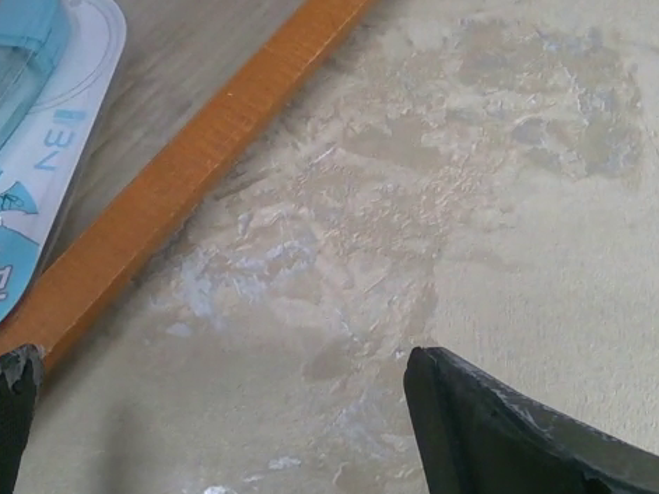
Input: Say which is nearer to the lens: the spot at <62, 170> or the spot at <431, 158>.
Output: spot at <62, 170>
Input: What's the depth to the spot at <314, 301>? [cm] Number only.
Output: 20.4
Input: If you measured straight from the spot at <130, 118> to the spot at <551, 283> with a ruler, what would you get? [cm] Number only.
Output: 16.0
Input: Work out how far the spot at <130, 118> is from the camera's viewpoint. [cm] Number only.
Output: 21.6
